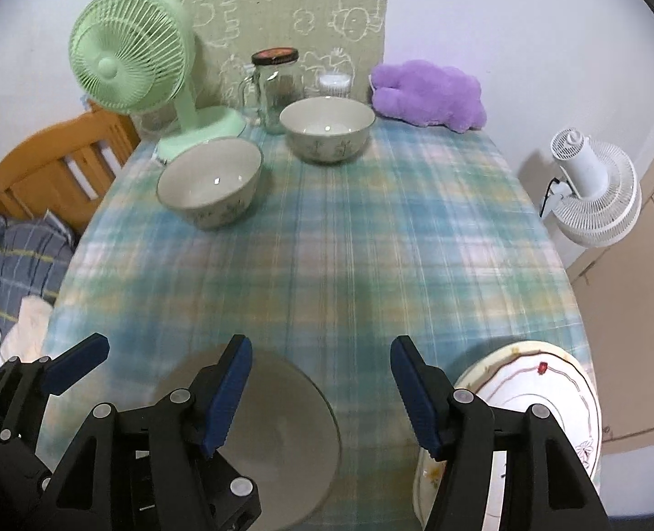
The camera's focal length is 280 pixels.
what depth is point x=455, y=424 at approximately 6.6 cm
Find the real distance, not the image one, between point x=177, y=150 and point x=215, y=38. approximately 23.5 cm
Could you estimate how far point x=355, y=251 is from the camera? approximately 29.6 cm
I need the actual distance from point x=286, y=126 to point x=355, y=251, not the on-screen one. approximately 17.8 cm
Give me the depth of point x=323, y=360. approximately 23.5 cm
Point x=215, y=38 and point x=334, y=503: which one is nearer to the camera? point x=334, y=503
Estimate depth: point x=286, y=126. approximately 31.5 cm
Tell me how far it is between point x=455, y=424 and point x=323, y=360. approximately 17.7 cm
